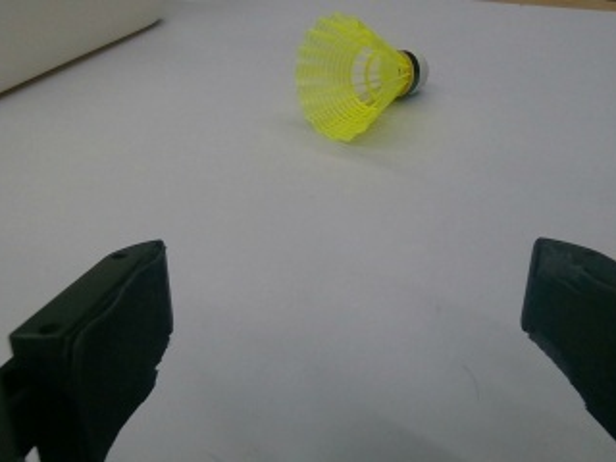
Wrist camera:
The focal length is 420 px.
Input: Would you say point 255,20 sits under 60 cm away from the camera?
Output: yes
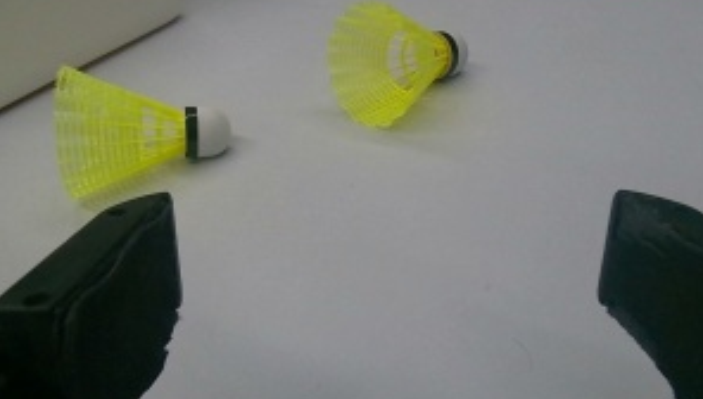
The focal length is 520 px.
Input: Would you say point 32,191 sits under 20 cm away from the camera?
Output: no
